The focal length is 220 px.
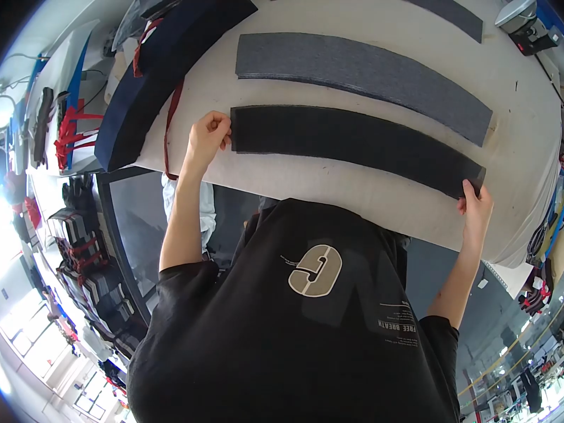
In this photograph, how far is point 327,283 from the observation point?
0.251 m

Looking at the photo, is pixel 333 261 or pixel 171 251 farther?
pixel 171 251

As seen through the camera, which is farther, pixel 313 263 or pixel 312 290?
pixel 313 263

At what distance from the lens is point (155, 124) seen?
0.426m

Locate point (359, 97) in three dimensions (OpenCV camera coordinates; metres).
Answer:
(0.135, -0.207, 0.335)

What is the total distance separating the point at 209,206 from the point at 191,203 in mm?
997

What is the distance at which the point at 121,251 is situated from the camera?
2.520ft

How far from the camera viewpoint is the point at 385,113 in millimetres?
326

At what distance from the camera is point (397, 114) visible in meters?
0.321

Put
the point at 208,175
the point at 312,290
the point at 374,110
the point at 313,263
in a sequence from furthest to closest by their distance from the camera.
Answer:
the point at 208,175, the point at 374,110, the point at 313,263, the point at 312,290

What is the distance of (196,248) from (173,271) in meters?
0.060

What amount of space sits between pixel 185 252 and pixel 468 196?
20.22 inches

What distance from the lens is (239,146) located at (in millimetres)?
393

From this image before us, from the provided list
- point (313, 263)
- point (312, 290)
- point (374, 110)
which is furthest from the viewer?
point (374, 110)

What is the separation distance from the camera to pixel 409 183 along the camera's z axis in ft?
1.194

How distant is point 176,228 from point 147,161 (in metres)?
0.262

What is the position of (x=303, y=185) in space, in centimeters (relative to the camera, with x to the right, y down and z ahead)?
(4.2, -5.0, 41.5)

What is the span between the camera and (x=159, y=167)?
1.515 ft

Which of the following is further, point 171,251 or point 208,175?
point 208,175

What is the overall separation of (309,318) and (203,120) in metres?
0.352

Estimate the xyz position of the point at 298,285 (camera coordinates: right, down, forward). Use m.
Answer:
(0.019, 0.086, 0.241)

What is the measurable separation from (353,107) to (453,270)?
353mm

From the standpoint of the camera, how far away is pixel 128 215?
5.535 ft
